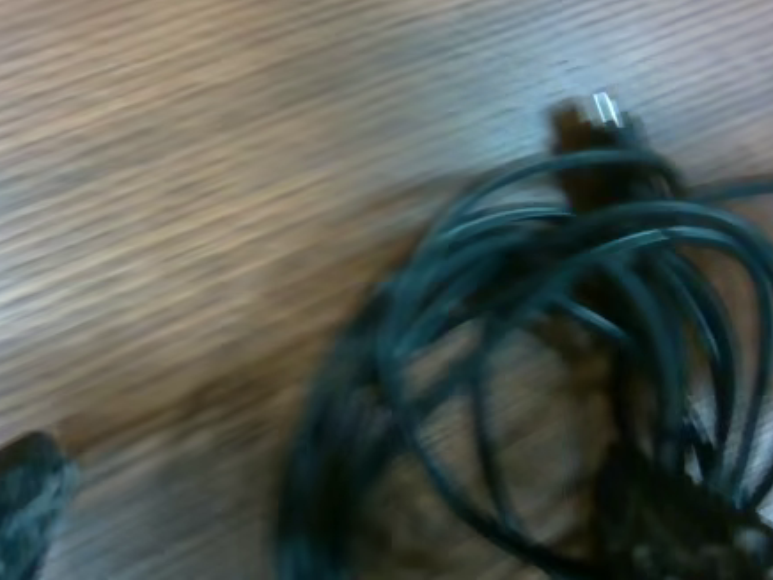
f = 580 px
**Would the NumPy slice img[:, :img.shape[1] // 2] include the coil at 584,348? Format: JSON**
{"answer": "no"}

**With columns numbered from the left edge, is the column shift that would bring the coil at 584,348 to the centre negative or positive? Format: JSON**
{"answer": "negative"}

